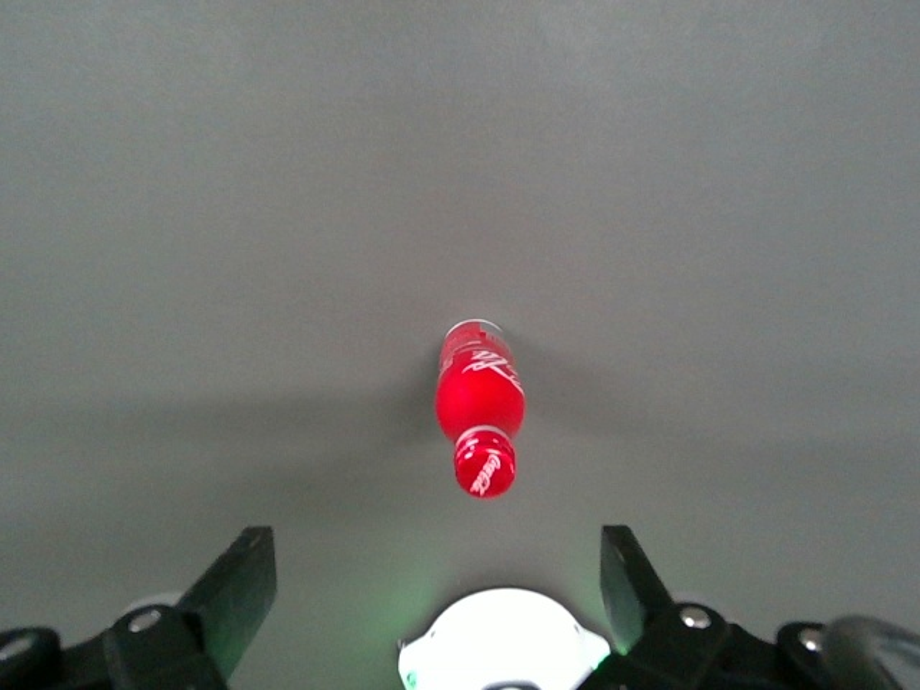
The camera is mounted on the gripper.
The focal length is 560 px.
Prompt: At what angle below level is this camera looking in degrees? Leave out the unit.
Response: 73

